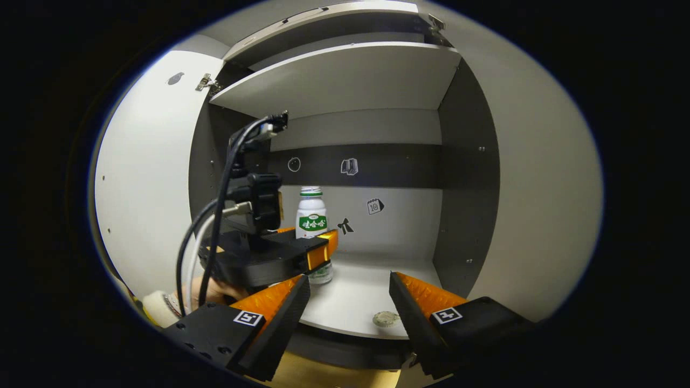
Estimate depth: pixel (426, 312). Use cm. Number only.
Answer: 7.2
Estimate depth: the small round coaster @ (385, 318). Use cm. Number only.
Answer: 19.8
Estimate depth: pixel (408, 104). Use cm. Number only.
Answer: 33.1
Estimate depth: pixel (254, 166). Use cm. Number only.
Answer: 42.8
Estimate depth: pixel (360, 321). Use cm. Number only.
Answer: 19.2
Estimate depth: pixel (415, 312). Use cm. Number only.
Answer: 7.5
